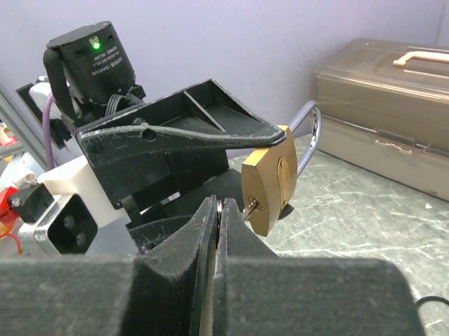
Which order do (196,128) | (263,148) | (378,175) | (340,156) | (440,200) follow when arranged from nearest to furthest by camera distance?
(263,148)
(196,128)
(440,200)
(378,175)
(340,156)

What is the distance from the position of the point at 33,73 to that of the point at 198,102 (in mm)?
559

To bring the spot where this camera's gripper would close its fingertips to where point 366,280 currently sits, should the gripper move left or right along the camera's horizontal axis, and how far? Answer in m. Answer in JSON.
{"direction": "right", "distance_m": 0.017}

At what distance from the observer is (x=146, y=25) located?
0.612 metres

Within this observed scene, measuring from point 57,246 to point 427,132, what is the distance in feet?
1.864

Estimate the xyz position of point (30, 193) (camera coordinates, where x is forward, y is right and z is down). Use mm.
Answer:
(200, -127, 17)

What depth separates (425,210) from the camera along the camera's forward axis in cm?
55.8

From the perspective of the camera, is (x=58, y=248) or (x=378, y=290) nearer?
(x=378, y=290)

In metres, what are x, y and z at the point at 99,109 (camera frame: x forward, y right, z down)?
(0.286, -0.117, -0.055)

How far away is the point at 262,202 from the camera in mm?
177

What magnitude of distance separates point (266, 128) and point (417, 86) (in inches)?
18.04

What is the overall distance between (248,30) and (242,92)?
143 mm

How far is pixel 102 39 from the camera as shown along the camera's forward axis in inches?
9.76

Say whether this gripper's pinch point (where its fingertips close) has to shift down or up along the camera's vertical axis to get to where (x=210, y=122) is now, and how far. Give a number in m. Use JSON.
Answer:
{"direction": "up", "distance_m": 0.048}

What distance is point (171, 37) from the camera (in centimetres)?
63.5

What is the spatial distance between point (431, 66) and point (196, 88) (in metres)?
0.523

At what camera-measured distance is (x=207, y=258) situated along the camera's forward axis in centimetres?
7.7

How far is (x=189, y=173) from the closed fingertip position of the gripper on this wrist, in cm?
10.2

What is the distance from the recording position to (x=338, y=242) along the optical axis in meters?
0.553

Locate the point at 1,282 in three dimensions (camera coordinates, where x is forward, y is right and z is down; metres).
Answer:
(0.032, -0.023, 0.012)

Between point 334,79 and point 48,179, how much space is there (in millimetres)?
546

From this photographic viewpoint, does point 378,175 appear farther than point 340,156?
No

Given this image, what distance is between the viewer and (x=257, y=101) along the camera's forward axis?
2.504 feet

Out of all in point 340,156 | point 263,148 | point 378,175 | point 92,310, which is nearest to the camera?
point 92,310

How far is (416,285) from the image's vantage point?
46.4cm

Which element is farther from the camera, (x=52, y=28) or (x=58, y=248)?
(x=52, y=28)

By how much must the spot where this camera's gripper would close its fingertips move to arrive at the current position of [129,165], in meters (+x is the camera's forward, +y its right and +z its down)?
(0.067, -0.066, -0.020)
